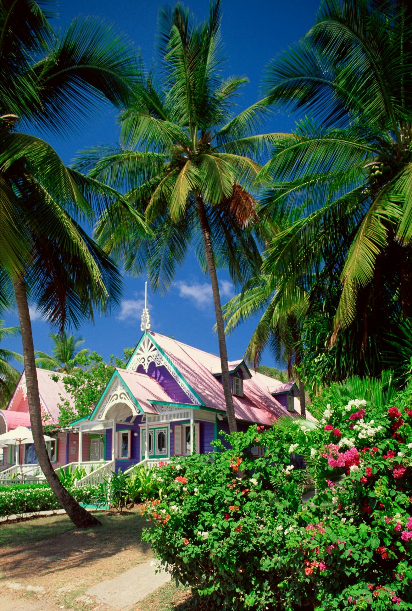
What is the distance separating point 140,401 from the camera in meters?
19.0

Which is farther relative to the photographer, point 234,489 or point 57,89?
point 57,89

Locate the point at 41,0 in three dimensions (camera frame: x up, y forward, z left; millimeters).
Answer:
(5921, 9141, 3200)

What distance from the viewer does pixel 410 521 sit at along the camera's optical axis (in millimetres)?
4117

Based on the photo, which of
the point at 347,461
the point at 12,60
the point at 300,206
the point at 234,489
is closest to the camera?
the point at 347,461

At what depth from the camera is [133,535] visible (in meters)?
10.9

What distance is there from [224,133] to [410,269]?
937 cm

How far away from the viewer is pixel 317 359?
11383 millimetres

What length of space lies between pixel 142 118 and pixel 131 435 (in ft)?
47.4

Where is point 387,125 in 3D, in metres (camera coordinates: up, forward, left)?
(3.76, 9.82, -3.79)

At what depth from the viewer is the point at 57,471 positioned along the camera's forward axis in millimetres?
20656

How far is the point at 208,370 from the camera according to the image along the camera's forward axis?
23312 millimetres

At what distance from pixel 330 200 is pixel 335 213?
1.06ft

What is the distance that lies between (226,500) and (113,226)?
9.02m

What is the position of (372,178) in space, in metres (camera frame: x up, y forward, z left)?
(2.73, 10.11, -3.57)

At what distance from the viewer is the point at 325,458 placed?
15.4ft

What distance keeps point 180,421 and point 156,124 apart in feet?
41.2

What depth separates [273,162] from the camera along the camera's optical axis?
10.4m

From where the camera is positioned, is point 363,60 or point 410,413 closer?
point 410,413

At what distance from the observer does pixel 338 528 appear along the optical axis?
441cm

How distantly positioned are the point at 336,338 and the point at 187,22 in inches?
437

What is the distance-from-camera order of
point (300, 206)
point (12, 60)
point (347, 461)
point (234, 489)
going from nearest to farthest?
point (347, 461)
point (234, 489)
point (12, 60)
point (300, 206)

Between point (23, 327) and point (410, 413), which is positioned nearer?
point (410, 413)
